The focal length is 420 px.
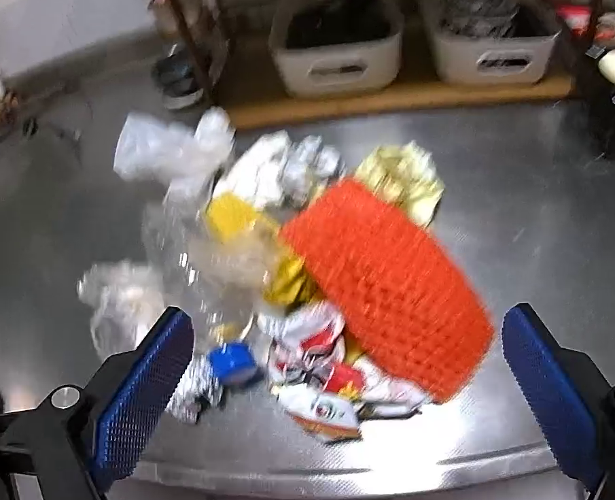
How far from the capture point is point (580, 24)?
0.420 m

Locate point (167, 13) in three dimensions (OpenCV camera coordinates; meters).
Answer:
(-0.188, -0.295, 0.453)

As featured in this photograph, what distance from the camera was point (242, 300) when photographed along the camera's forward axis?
332 mm

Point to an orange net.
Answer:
(387,290)

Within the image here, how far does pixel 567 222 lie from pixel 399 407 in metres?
0.215

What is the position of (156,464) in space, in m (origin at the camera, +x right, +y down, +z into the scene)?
(-0.114, 0.162, 0.269)

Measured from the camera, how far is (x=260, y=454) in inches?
10.40

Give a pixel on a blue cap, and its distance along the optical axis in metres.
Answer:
(231,360), 0.264 metres

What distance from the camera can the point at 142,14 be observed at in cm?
54.2

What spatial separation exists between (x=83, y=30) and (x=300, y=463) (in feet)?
2.272

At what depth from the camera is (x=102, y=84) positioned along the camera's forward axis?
1.918 feet

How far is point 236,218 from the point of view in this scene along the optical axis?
0.339m

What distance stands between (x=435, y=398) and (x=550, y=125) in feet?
0.995

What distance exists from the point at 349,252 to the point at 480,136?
22.8 cm

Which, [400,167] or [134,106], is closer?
[400,167]

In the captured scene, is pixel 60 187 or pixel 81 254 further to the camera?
pixel 60 187

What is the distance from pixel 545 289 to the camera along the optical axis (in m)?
0.281

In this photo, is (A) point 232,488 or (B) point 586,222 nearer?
(A) point 232,488

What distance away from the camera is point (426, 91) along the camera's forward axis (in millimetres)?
415
